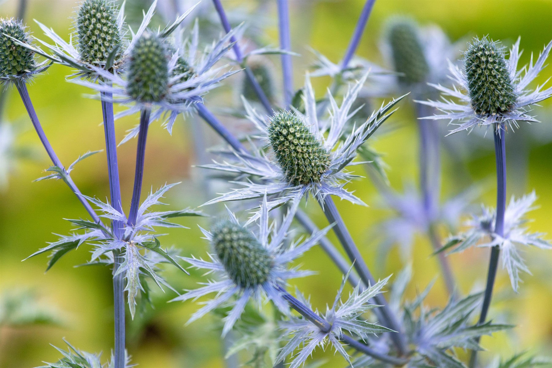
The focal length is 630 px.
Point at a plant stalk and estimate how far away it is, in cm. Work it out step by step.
Location: (362, 269)
Edge pixels: (323, 198), (406, 351)
Size in the image = sqrt((406 - 323)^2 + (351 - 198)^2) = 174 px
Physical size ≈ 4.6 cm
Distance from the camera = focal length * physical size / size in the image = 630 * 4.6 / 174 = 16.7 cm
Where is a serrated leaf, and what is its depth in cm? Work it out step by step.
Location: (161, 252)
Edge pixels: (142, 241), (189, 274)
Size in the image = sqrt((189 - 142)^2 + (274 - 241)^2) = 57 px
Physical size ≈ 1.3 cm
Distance from the camera = focal length * physical size / size in the image = 630 * 1.3 / 57 = 14.4 cm
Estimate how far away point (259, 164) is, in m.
0.175
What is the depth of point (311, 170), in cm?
16.1
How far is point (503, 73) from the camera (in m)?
0.155
